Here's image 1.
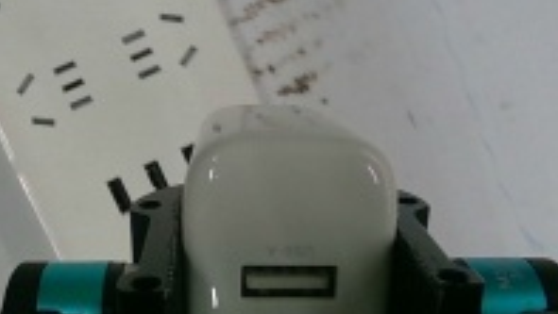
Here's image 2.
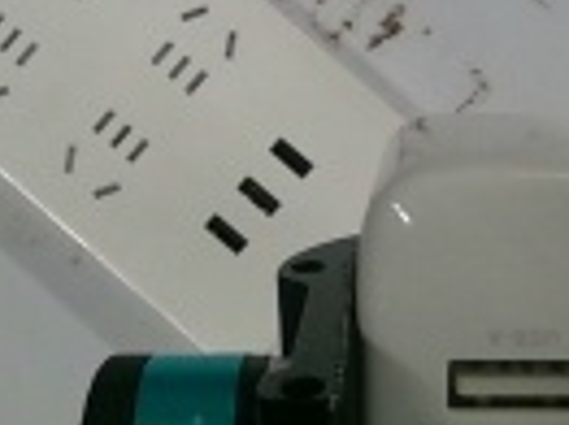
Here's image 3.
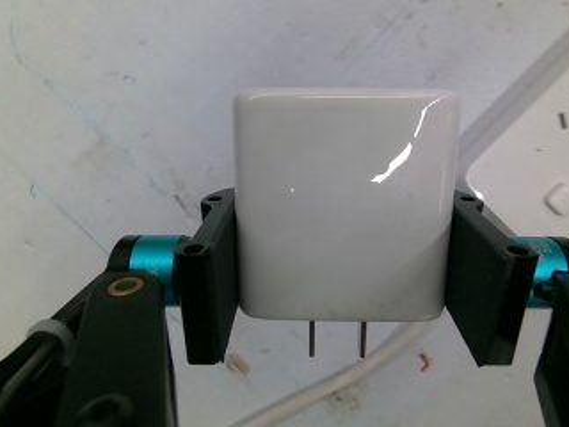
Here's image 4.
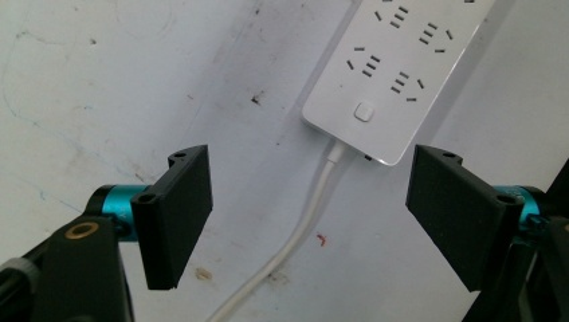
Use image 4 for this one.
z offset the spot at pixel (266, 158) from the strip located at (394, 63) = 3.6 centimeters.
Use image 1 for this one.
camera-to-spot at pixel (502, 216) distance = 26.6 centimeters.
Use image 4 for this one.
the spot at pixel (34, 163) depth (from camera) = 26.6 centimeters.
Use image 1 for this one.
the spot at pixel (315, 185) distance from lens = 8.9 centimeters.
